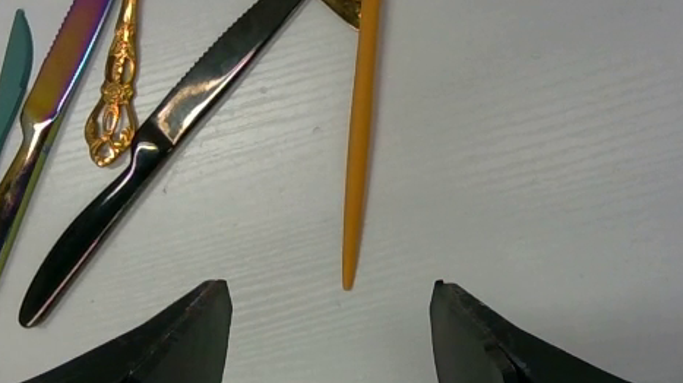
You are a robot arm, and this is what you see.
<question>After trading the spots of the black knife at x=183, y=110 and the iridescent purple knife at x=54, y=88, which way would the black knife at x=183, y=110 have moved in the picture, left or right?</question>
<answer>left</answer>
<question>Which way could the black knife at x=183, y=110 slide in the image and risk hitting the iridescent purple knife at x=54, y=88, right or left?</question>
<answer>left</answer>
